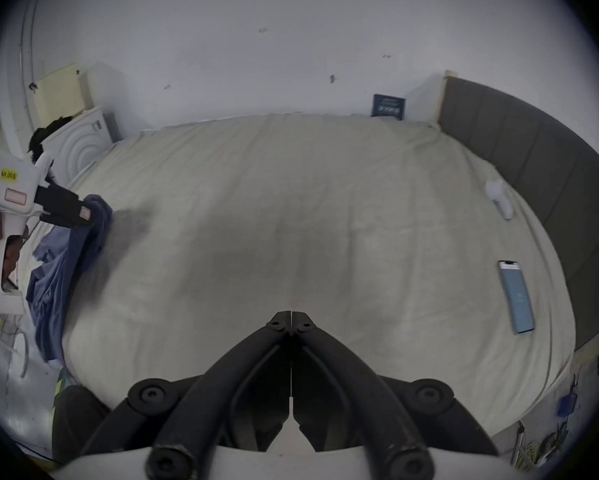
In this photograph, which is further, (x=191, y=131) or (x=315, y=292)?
(x=191, y=131)

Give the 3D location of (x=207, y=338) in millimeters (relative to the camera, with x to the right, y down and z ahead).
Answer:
(-112, 122, 211)

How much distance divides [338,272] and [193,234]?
0.249 m

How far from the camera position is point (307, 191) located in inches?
15.11

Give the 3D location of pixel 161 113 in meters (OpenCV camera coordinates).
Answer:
(-0.904, -0.818, 0.925)

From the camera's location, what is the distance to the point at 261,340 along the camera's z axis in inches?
3.21

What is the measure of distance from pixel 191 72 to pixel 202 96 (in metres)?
0.172

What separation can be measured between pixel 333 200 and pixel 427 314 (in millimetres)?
248

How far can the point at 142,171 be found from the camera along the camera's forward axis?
497 mm

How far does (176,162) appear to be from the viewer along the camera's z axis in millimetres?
514

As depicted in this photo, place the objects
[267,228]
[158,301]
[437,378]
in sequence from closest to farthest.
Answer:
[437,378] → [158,301] → [267,228]

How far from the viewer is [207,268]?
0.275 meters

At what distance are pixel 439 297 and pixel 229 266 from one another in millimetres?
305

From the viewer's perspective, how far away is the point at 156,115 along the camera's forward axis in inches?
36.75

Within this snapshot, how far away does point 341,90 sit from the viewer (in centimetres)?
81.6

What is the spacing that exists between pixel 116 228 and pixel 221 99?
37.04 inches

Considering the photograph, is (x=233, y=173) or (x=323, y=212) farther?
(x=233, y=173)

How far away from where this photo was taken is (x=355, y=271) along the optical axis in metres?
0.269

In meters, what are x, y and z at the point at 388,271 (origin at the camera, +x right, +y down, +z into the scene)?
(0.127, 0.046, 0.265)

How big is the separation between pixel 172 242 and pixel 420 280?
404 mm

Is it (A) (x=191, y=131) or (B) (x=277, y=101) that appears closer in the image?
(A) (x=191, y=131)

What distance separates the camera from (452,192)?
37.4 cm

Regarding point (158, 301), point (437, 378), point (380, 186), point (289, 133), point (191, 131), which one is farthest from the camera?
point (191, 131)
